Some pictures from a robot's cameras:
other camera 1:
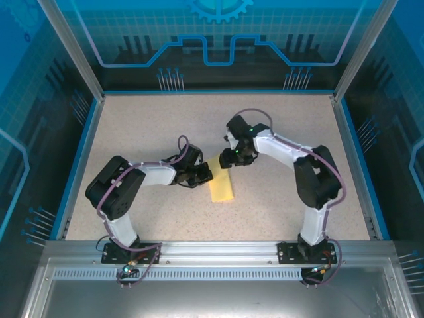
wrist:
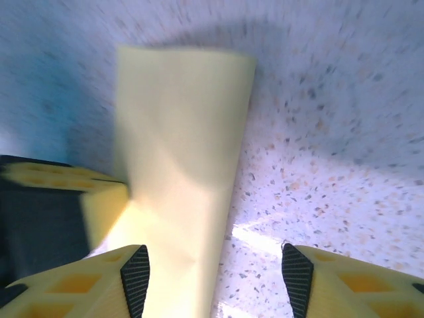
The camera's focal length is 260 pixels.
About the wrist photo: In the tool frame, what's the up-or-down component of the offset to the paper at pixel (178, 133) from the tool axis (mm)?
up: 21 millimeters
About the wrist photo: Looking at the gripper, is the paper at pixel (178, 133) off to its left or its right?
left
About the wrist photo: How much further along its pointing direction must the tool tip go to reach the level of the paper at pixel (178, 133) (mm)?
74 millimeters
